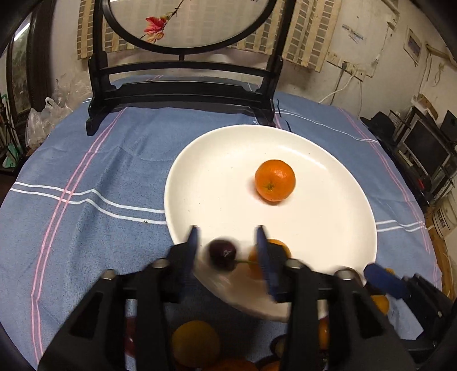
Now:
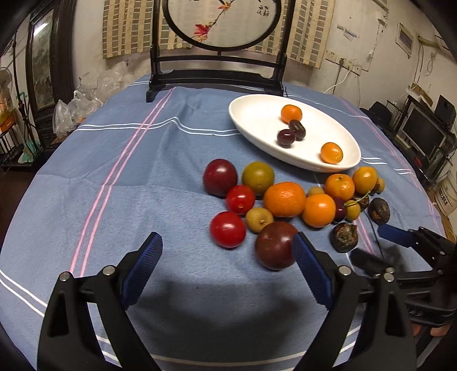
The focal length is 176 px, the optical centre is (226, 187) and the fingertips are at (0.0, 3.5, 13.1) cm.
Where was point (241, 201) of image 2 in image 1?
out of view
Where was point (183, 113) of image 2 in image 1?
[112, 172]
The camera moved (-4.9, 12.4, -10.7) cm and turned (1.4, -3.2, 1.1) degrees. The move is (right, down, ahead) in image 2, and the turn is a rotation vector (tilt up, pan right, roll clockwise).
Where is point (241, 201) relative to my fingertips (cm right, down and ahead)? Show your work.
Match in image 1: out of view, so can't triangulate
Depth ~ 16.2 cm
Right of the camera = (x - centre x) * depth / focal length = (241 - 226) * 16.2 / 176 = 1.4 cm
Down from the camera = (y - centre y) * depth / focal length = (201 - 187) * 16.2 / 176 = 1.3 cm
Offset = (right, down, depth) - fingertips = (1.4, 1.3, 16.2) - (0.0, 3.5, 13.1) = (1.4, -2.2, 3.1) cm
Between the fingers? no
